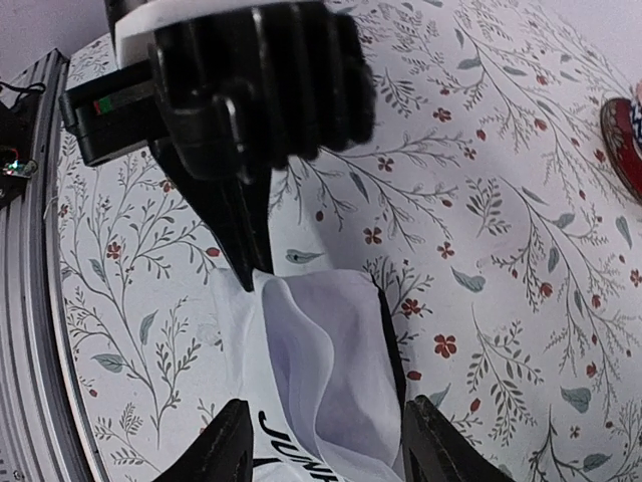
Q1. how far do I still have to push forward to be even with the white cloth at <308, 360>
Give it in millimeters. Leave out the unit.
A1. 51

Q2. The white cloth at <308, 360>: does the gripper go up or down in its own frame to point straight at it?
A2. down

